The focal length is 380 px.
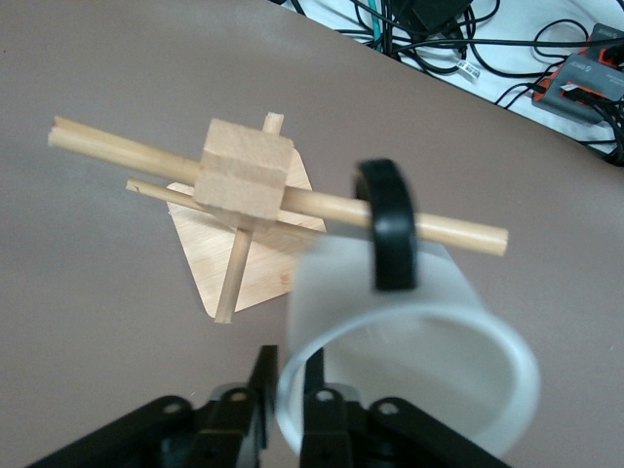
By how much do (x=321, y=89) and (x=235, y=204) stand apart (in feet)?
1.295

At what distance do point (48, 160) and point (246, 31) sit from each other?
10.58 inches

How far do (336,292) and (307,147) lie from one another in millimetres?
320

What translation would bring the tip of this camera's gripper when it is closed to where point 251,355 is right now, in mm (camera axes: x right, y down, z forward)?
(-64, 74, 273)

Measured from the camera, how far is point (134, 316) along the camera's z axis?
42.0 centimetres

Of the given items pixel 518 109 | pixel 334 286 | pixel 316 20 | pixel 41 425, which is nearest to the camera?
pixel 334 286

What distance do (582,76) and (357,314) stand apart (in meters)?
0.514

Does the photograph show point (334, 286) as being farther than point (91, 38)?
No

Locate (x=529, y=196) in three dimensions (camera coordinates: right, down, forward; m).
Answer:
(0.286, -0.055, 0.499)

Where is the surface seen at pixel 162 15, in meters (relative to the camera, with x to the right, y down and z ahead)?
(-0.178, -0.260, 0.436)

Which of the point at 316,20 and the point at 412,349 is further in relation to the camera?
the point at 316,20

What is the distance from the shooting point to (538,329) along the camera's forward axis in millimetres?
493

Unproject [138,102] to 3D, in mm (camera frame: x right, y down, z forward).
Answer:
(-201, -155, 429)

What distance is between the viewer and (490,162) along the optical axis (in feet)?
1.615

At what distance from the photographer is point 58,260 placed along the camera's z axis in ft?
1.345

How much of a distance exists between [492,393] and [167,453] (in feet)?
0.443

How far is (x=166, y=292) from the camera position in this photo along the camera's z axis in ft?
1.397

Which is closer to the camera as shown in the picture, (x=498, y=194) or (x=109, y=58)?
(x=109, y=58)

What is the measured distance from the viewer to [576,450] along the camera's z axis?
1.623 ft

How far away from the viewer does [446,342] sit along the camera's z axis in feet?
0.649

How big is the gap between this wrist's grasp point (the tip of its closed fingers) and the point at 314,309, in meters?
0.032

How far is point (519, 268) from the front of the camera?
1.616ft

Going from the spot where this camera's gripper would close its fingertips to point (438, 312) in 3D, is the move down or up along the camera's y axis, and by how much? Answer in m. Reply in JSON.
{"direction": "up", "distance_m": 0.033}

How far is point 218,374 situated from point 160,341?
7.6 cm

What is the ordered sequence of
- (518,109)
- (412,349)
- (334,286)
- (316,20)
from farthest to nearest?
(518,109)
(316,20)
(412,349)
(334,286)

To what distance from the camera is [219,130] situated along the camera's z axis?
107mm

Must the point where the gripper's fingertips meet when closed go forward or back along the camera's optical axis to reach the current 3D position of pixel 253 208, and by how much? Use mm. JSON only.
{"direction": "back", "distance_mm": 56}
